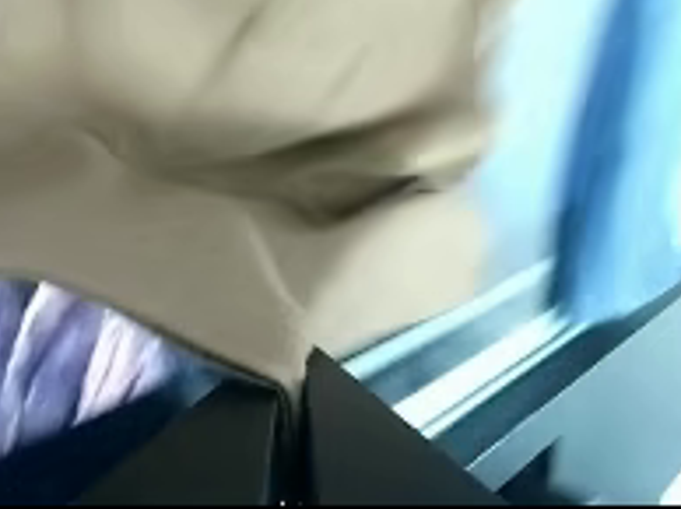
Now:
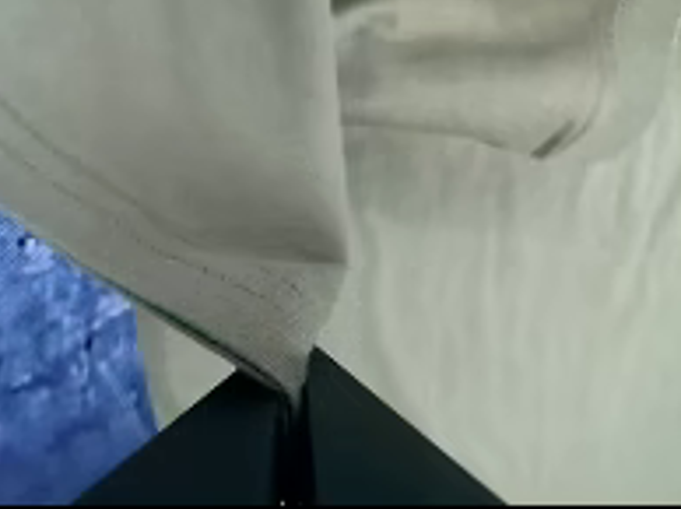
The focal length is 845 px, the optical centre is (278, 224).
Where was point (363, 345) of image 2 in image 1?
out of view
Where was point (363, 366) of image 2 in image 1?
out of view
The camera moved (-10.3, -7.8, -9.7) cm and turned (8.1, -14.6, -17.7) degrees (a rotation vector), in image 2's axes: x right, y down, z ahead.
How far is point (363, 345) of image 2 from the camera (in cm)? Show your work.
In image 1: out of view, so can't triangulate
Depth ≈ 34.2 cm
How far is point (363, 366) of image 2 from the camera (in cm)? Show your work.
In image 1: out of view, so can't triangulate
Depth ≈ 34.6 cm
